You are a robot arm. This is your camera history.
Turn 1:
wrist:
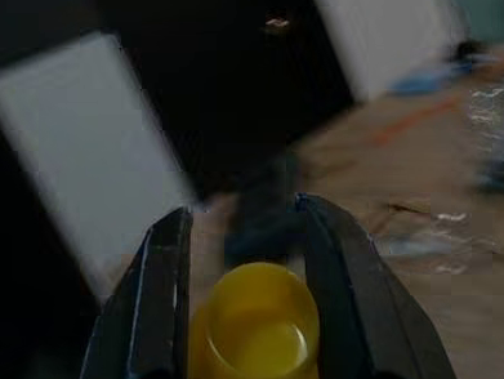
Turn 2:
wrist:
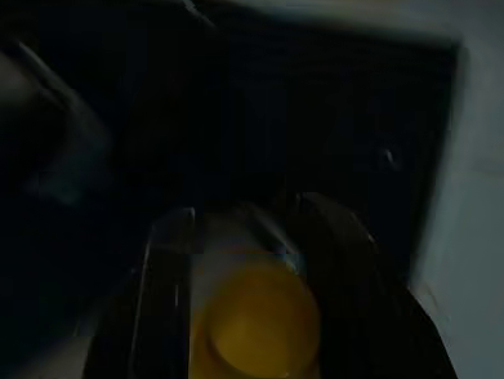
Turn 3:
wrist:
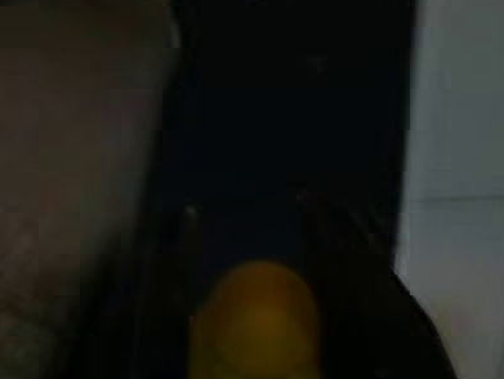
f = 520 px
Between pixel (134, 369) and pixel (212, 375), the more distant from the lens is pixel (212, 375).
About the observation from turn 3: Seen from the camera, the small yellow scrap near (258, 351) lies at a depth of 8.1cm.
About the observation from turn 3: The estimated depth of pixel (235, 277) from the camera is 9.2cm.
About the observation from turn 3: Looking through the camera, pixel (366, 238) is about 9.1cm away.
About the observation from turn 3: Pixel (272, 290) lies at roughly 8.6cm from the camera.
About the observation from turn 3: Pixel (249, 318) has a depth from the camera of 8.3cm.
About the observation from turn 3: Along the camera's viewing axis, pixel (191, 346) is 8.6cm out.
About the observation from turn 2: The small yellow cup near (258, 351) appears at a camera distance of 8.4cm.
